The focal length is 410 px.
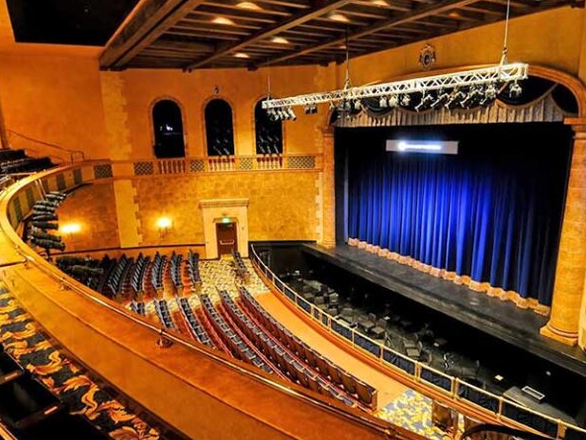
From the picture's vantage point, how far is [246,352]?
7.46m

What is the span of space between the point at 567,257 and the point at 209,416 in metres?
7.58

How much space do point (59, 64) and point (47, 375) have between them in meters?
12.9

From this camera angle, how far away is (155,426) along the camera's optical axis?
79.2 inches

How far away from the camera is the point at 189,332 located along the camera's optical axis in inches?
329

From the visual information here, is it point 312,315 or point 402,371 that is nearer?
point 402,371

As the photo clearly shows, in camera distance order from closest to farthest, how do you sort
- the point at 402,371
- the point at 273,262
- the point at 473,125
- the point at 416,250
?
the point at 402,371 < the point at 473,125 < the point at 416,250 < the point at 273,262

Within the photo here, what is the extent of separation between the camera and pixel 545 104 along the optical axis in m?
7.44

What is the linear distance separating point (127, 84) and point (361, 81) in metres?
7.24

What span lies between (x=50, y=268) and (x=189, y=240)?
10.9 meters

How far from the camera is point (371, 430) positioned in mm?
1453

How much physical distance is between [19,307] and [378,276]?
8.77 meters

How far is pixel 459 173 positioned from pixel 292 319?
5536 mm

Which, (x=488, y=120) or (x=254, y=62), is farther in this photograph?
(x=254, y=62)

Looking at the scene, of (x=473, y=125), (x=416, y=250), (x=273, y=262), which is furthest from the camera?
(x=273, y=262)

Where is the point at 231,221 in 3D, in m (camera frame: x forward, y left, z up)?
(13.86, 2.09, -0.07)

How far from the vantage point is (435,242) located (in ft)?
36.2

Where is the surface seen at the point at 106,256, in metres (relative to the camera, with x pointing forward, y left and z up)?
(12.93, 5.98, -1.17)

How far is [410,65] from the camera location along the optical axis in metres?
9.92

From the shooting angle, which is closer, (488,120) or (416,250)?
(488,120)

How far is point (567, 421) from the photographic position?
6.90 m

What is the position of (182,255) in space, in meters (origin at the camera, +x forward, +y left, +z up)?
(13.90, 3.79, -1.21)

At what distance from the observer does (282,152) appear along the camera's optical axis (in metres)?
13.4
